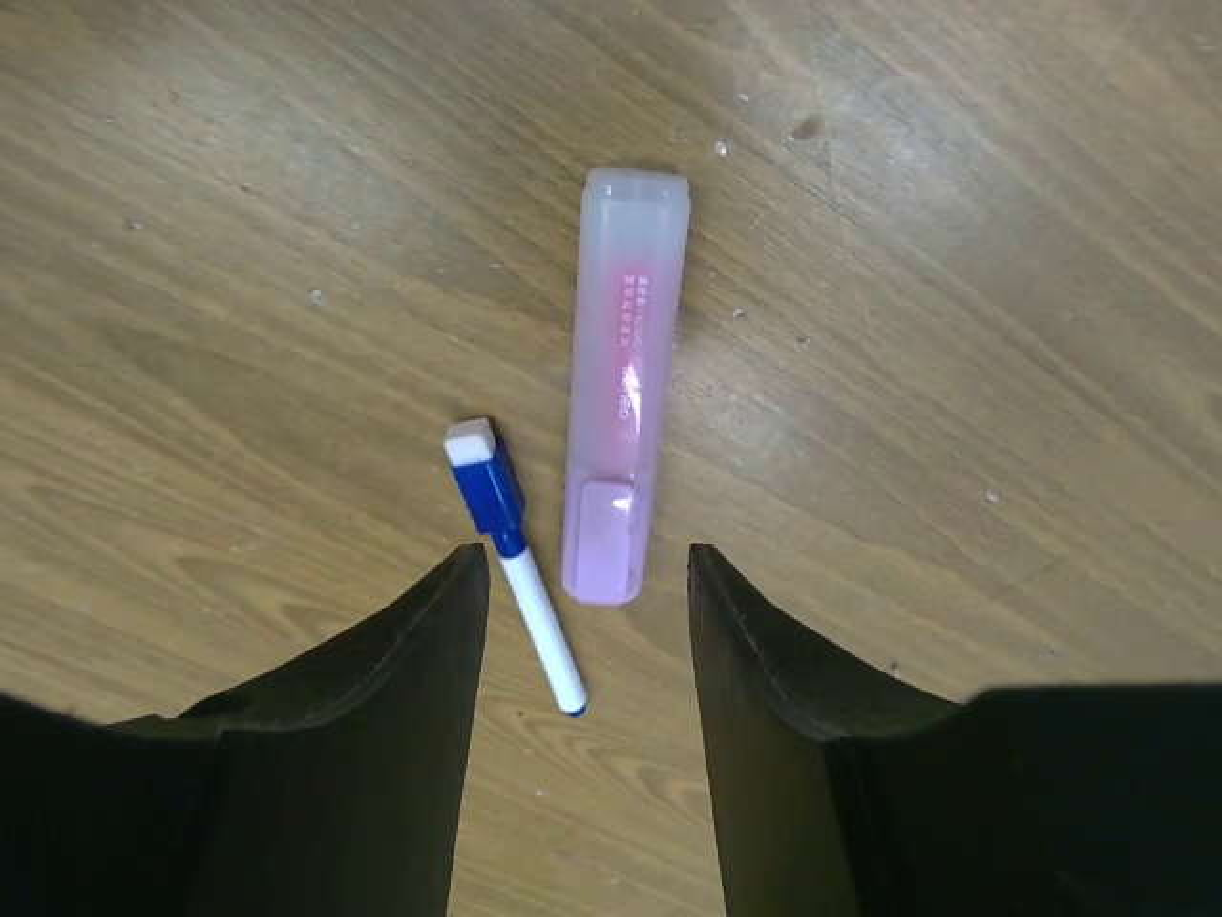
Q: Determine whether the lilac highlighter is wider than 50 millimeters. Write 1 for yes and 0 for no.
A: 0
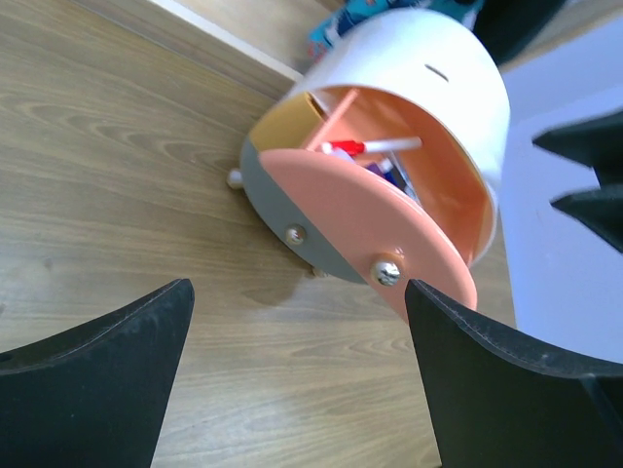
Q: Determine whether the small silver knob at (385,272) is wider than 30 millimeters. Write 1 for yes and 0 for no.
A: 0
